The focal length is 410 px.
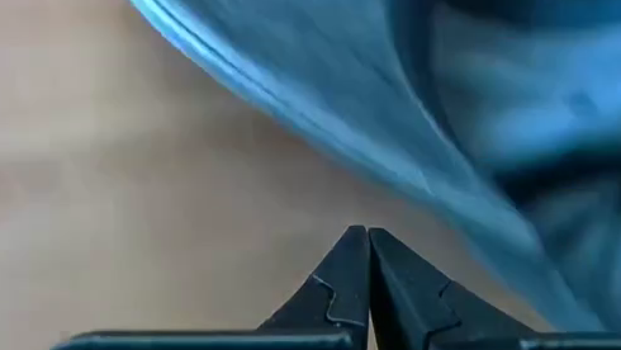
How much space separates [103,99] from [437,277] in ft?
0.32

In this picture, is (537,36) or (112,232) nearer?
(112,232)

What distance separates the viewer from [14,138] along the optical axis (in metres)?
0.11

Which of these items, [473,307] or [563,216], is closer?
[473,307]

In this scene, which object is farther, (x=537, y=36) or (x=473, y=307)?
(x=537, y=36)

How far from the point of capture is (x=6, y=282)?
0.10 meters

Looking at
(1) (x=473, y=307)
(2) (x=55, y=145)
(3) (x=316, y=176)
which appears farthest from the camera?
(3) (x=316, y=176)

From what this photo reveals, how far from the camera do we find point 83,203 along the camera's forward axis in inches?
4.38

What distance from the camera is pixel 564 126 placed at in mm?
138

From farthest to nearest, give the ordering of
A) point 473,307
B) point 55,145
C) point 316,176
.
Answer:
point 316,176 > point 55,145 > point 473,307

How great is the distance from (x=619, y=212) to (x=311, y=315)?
0.459ft

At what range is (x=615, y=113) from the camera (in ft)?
0.46

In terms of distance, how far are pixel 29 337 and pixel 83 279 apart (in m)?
0.02

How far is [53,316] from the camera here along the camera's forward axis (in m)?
0.11

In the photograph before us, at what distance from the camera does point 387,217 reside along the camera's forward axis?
0.14 metres

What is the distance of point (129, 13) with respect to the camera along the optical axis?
118 millimetres

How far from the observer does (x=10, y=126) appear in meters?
0.11

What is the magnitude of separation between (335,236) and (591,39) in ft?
0.39

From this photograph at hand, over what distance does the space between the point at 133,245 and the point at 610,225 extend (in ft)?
0.52

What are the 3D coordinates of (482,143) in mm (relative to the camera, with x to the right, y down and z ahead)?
(58, -10, 135)

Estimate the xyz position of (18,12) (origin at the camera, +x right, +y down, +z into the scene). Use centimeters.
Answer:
(-7.5, -4.2, 11.0)

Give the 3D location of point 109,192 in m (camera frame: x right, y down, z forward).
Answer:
(-0.054, 0.005, 0.113)

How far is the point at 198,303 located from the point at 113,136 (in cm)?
5.2
